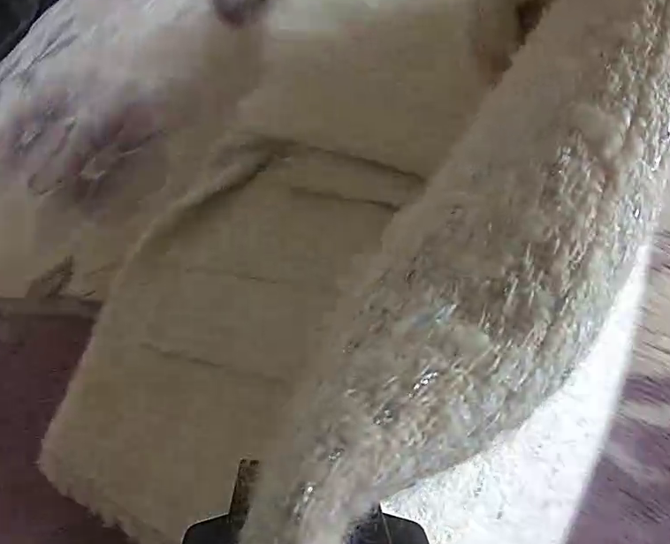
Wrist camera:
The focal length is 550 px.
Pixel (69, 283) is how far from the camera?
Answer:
34.2 cm
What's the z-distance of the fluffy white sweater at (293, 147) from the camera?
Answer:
31.6 cm
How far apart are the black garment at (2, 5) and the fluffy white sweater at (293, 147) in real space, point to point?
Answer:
49.6 cm
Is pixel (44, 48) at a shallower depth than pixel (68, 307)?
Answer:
no
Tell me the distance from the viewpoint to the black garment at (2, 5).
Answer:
51.2 cm
